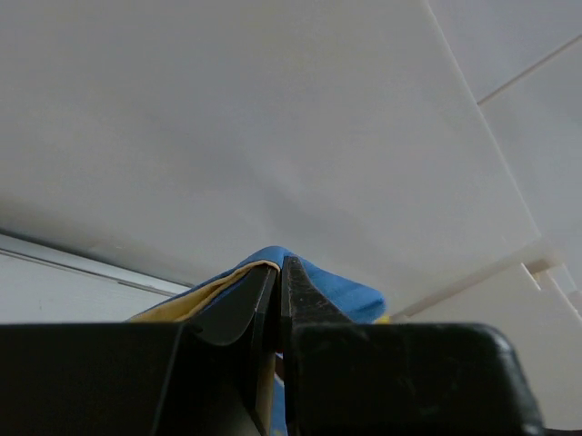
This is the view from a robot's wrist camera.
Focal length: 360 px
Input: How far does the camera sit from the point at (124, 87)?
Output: The point at (124, 87) sits about 35.6 cm away.
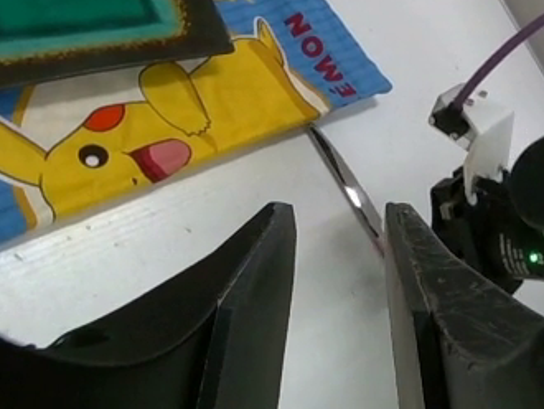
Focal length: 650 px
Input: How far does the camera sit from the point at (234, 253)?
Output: The point at (234, 253) sits about 11.1 cm away.
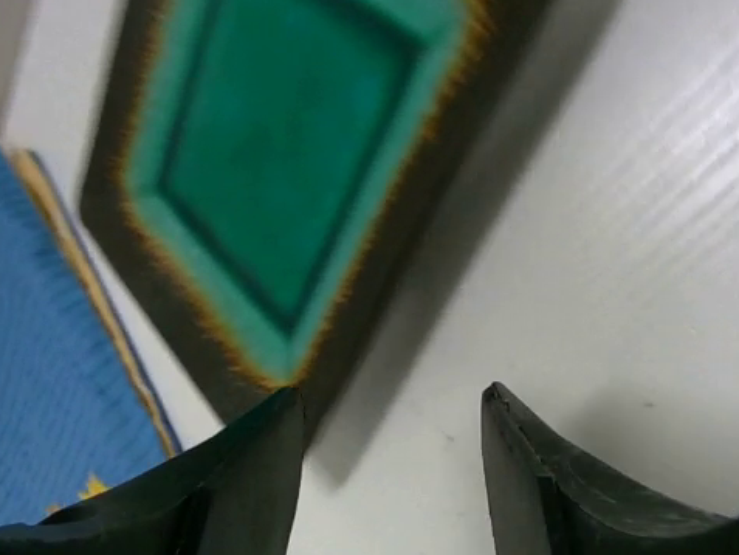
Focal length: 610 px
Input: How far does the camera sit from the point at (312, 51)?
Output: The point at (312, 51) sits about 23.1 cm away.
